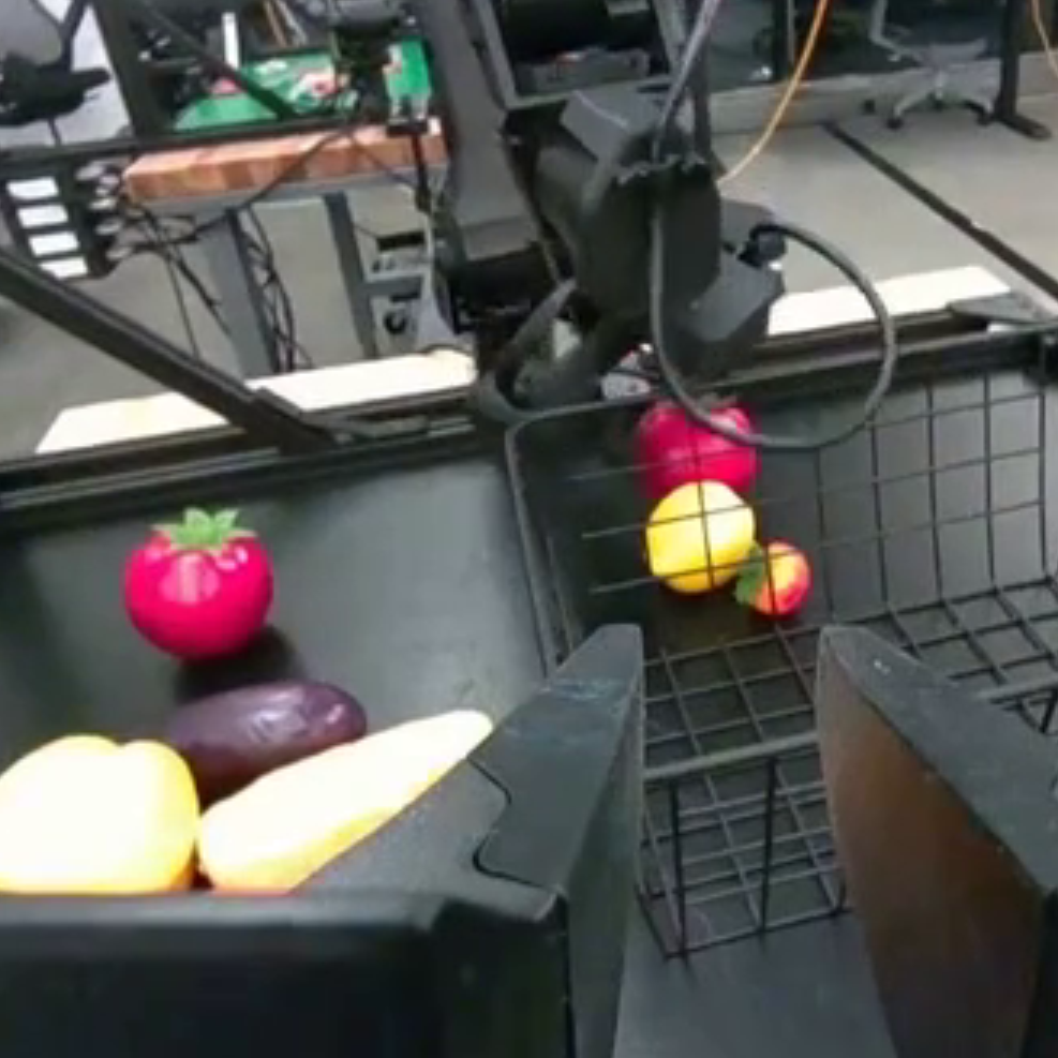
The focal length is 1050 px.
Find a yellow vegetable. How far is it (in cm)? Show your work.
Location: (319, 802)
Edge pixels: (208, 874), (478, 711)
Size in pixels = √((478 - 208)² + (874 - 711)²) = 315 px
Real size ≈ 11.8 cm
Distance = focal length × real size / size in pixels = 1050 × 11.8 / 315 = 39.3 cm
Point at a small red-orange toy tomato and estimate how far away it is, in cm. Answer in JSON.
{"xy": [776, 564], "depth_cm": 50.7}
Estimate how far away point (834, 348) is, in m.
0.761
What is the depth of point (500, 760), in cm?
7.5
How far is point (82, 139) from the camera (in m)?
1.590
